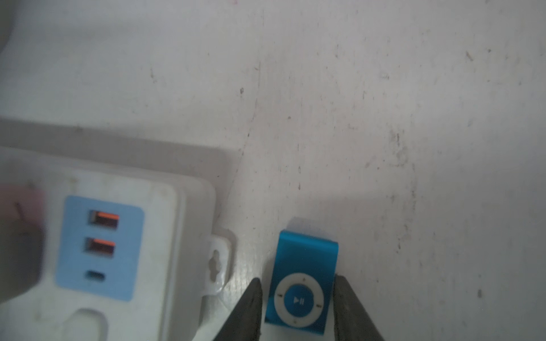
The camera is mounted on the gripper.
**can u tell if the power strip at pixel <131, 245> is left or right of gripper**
left

